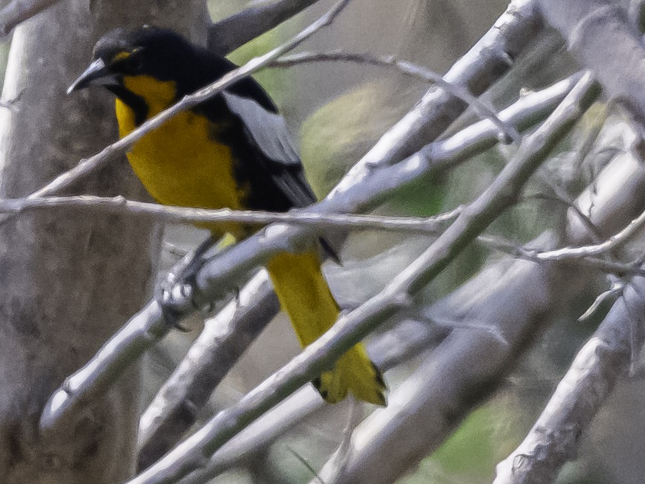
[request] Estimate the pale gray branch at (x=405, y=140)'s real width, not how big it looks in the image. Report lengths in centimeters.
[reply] About 1.9 centimeters.
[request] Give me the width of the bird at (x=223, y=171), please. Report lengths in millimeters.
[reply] About 71 millimeters, judging by the image.
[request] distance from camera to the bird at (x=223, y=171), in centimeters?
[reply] Approximately 71.1 centimeters.
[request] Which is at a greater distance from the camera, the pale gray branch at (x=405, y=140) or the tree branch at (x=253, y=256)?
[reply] Looks like the pale gray branch.
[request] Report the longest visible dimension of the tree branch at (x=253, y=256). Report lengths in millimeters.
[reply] Best guess, 243 millimeters.
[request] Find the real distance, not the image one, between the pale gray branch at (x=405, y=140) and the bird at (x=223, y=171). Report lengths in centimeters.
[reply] Straight line: 8.9 centimeters.
